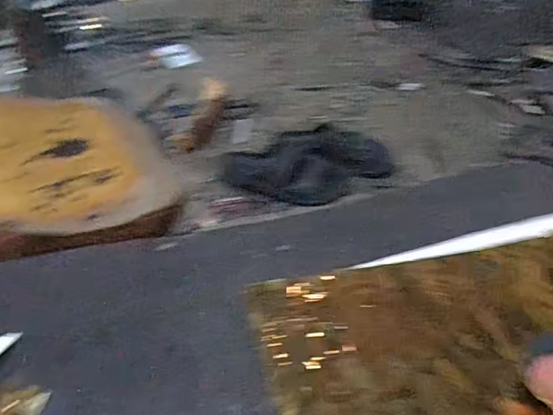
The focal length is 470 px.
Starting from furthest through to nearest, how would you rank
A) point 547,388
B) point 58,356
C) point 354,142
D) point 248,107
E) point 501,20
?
1. point 501,20
2. point 248,107
3. point 354,142
4. point 58,356
5. point 547,388

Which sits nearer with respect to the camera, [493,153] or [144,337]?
[144,337]

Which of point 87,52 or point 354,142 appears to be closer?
point 354,142

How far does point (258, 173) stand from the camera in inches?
40.56

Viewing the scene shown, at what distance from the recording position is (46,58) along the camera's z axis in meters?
1.38

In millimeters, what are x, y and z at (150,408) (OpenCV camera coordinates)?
(-170, 272, 642)

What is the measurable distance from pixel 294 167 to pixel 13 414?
67.9 centimetres

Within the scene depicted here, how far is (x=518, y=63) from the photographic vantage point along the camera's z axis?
1.29 meters

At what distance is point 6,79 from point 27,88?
6.3 cm

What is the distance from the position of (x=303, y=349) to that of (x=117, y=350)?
10.80 inches

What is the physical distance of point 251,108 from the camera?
4.146 feet

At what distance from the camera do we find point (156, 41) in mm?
1507

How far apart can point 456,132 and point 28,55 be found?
3.973 ft

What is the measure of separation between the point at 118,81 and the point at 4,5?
46.4 centimetres

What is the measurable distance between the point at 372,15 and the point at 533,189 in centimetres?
83.8

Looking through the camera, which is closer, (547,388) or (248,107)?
(547,388)

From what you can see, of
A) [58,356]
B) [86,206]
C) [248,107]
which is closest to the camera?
[58,356]

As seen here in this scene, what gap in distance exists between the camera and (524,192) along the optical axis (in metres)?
0.99

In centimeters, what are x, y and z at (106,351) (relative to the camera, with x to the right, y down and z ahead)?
(-24.8, 21.0, 69.4)

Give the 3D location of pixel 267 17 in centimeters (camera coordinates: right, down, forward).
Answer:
(-2.8, -63.3, 155.8)

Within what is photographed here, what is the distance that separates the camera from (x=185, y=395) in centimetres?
66.2

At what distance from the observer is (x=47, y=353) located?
2.177 feet

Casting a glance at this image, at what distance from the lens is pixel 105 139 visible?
0.98 meters
